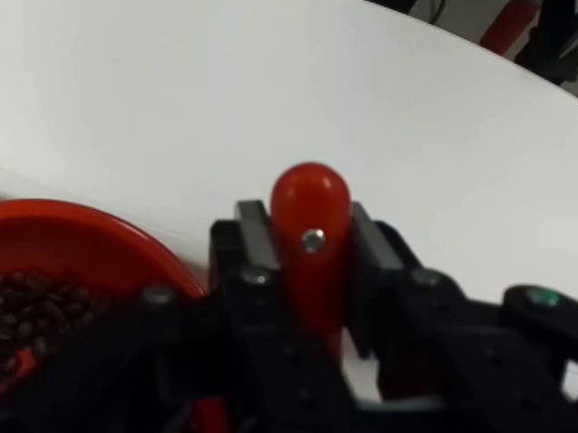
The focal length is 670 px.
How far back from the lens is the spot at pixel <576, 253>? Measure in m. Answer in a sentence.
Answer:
The scene depth at the spot at pixel <576, 253> is 0.355 m.
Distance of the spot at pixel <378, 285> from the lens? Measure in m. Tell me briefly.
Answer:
The spot at pixel <378, 285> sits 0.144 m from the camera.
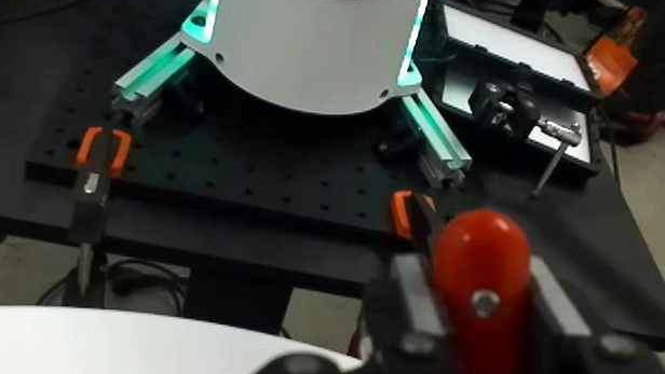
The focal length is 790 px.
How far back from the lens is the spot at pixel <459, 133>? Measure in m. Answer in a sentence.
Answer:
The scene depth at the spot at pixel <459, 133> is 0.635 m.
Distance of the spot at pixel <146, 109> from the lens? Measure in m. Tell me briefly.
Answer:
The spot at pixel <146, 109> sits 0.537 m from the camera.
